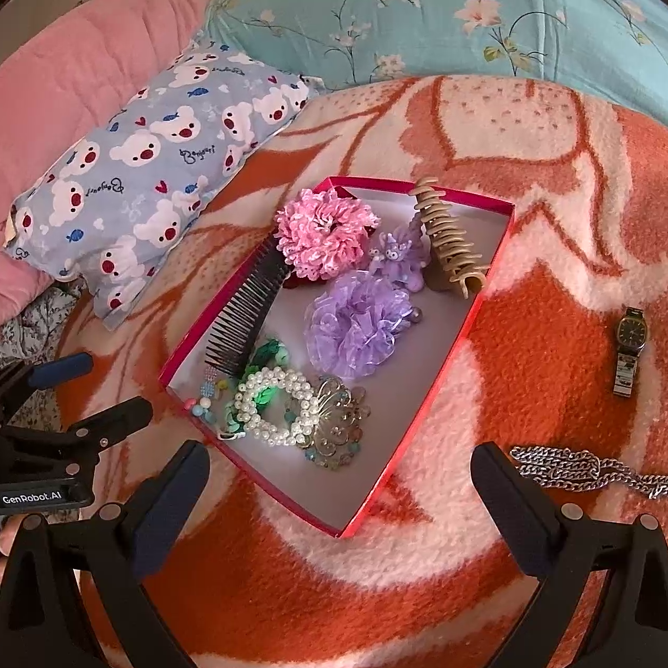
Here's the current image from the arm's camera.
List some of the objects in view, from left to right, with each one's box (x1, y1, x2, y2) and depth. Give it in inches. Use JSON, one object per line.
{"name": "blue bear print pillow", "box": [7, 41, 321, 329], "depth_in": 13.1}
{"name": "red shallow box", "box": [159, 177, 514, 537], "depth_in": 8.2}
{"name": "black comb", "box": [205, 234, 292, 379], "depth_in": 10.8}
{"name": "white pearl bracelet", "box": [234, 367, 319, 448], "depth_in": 8.7}
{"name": "green hair tie", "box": [241, 338, 289, 411], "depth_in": 9.8}
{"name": "pink flower scrunchie", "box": [276, 189, 379, 281], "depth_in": 10.3}
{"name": "purple scrunchie", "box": [305, 270, 412, 381], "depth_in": 8.4}
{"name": "purple bear hair tie", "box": [363, 217, 429, 292], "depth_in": 9.2}

